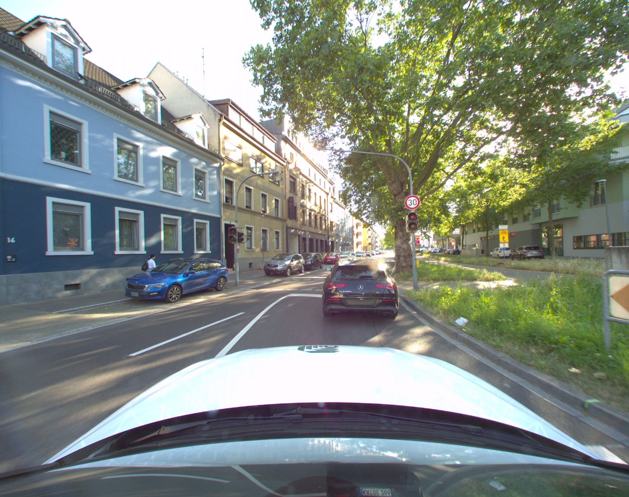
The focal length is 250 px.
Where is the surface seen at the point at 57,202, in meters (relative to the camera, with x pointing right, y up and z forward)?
(-9.63, 1.71, 9.37)

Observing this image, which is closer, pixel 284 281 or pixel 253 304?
pixel 253 304

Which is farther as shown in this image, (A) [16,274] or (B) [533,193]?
(B) [533,193]

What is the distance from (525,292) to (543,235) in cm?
3782

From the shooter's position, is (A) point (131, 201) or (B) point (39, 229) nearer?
(B) point (39, 229)

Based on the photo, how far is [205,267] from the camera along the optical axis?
10660 mm

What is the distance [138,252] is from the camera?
39.8 feet

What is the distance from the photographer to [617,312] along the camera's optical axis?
302 cm

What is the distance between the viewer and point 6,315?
6.82 m

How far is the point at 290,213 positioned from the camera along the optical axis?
2797 centimetres

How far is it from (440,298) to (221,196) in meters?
15.7

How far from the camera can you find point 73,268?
974cm

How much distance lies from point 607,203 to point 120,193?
3796 centimetres

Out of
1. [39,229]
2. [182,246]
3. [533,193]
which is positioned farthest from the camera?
[533,193]

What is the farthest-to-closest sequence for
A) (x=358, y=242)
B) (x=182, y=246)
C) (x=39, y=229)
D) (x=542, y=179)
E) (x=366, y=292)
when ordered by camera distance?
(x=358, y=242)
(x=542, y=179)
(x=182, y=246)
(x=39, y=229)
(x=366, y=292)

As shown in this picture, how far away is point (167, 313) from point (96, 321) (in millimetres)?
1595

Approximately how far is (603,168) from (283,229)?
2660 cm

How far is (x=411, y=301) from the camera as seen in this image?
7286mm

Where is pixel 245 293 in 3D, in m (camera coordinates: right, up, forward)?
(-2.92, -1.88, 10.44)

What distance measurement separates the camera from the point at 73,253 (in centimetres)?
974

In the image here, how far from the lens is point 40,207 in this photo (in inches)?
350

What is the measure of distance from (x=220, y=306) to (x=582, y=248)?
3638cm

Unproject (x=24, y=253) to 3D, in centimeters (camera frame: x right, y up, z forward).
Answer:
(-989, -17, 851)
